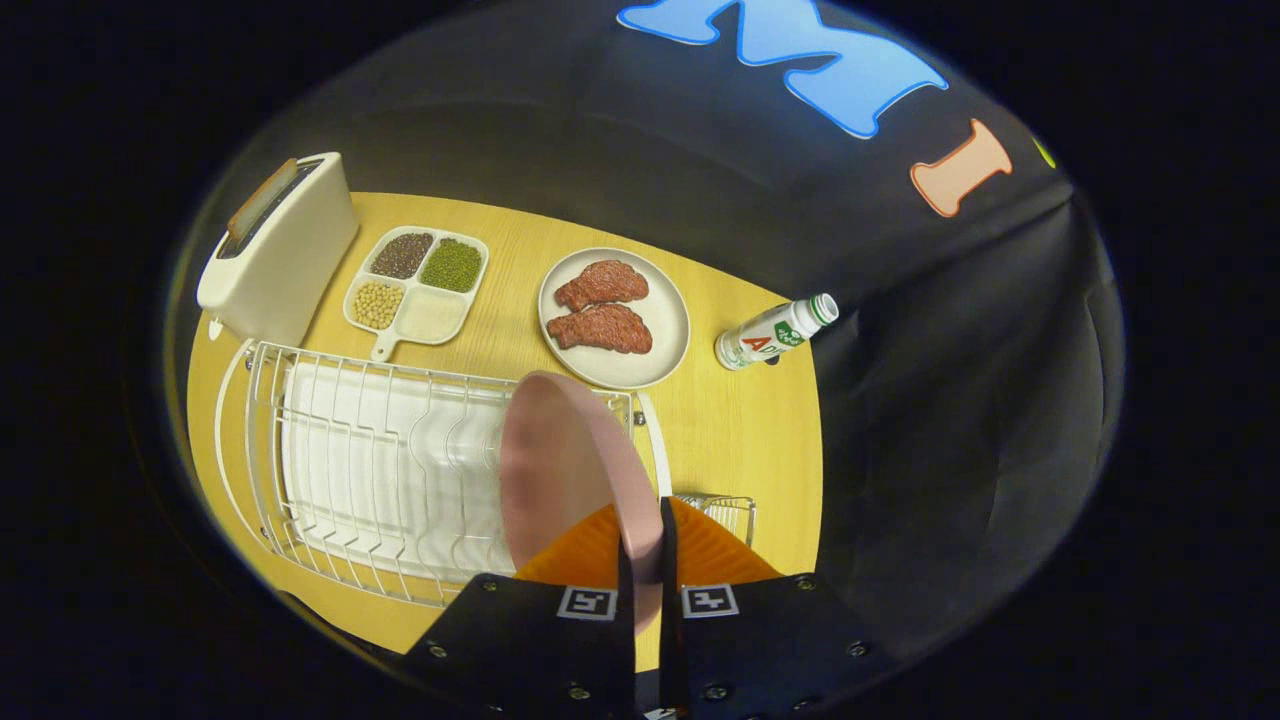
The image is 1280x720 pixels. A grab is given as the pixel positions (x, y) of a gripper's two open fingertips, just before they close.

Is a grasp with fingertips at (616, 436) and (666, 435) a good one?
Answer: Yes

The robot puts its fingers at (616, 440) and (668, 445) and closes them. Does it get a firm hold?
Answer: Yes

